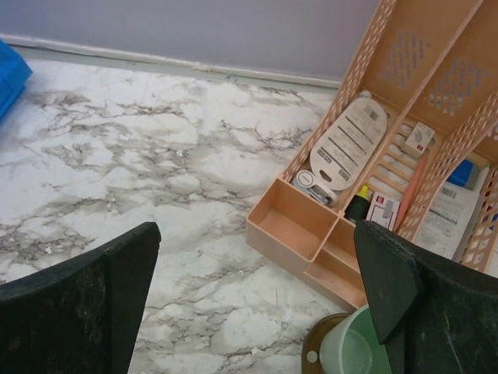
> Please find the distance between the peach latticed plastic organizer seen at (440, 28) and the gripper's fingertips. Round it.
That's about 39 centimetres.
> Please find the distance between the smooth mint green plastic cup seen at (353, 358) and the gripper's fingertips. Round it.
That's about 28 centimetres.
